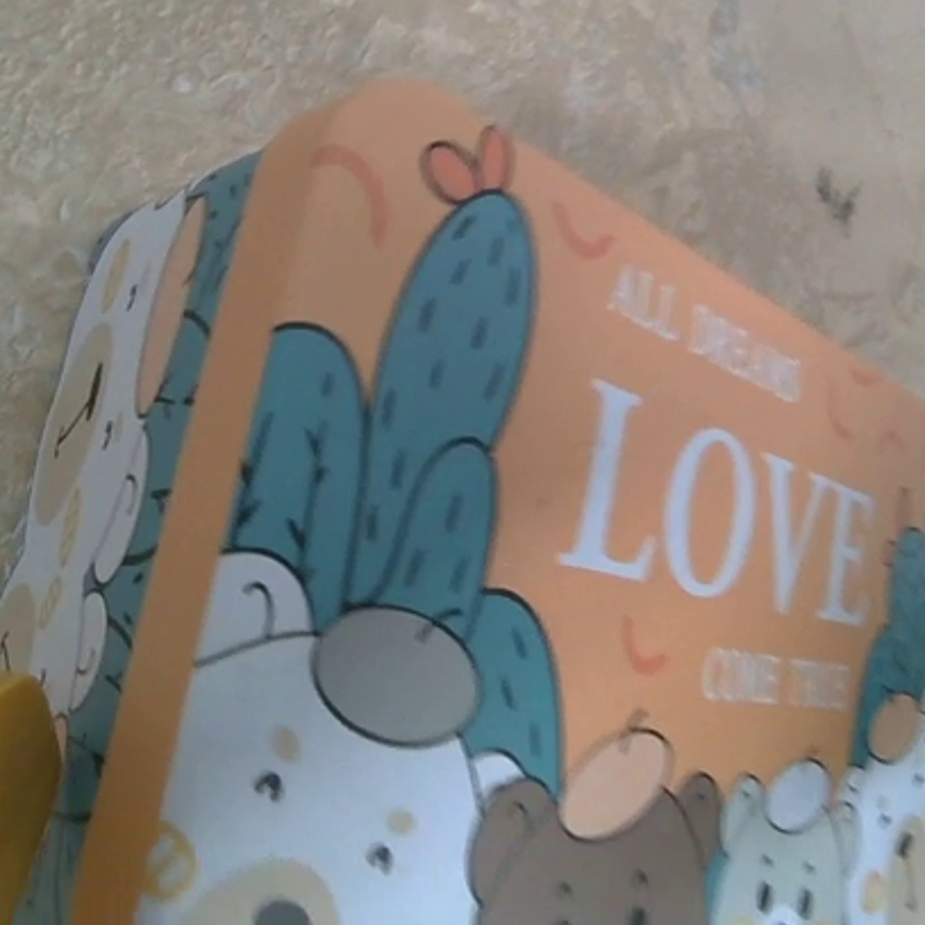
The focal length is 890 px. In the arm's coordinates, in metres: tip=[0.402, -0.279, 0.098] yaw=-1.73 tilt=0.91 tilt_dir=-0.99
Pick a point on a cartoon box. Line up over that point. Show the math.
Cartoon box: pixel (478, 576)
Going straight down, the gripper lands at: (449, 691)
Error right in the image ≈ 0.004 m
Error up in the image ≈ 0.013 m
Image right, in the arm's axes = (cos(yaw), sin(yaw)) = (cos(-1.73), sin(-1.73)) = (-0.159, -0.987)
Image up, in the arm's axes = (-sin(yaw), cos(yaw)) = (0.987, -0.159)
Move = error right × image right + error up × image up = 0.004 × (-0.159, -0.987) + 0.013 × (0.987, -0.159) = (0.012, -0.006) m
Goal = tip + move = (0.402, -0.279) + (0.012, -0.006) = (0.414, -0.285) m
Length of the move = √(0.012² + (-0.006)²) = 0.013 m
Lined up already (within 0.02 m)? 0.013 < 0.02, so yes
